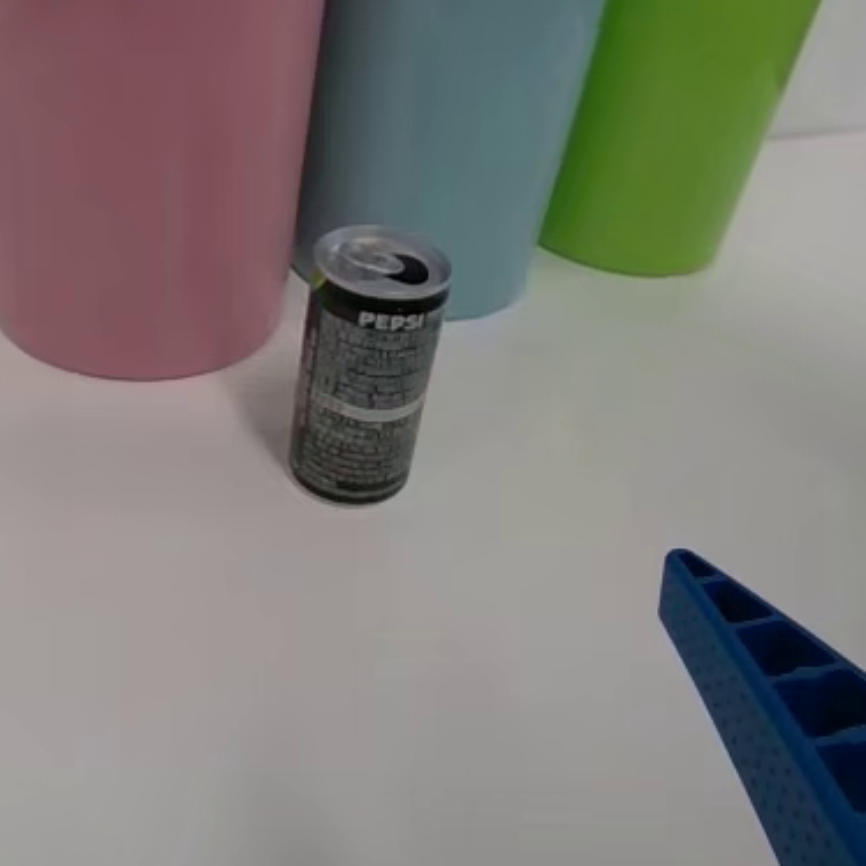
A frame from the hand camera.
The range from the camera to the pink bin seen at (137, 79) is 35.2 cm.
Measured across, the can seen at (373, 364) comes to 4.9 cm.
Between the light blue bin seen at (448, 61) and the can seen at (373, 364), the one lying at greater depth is the light blue bin.
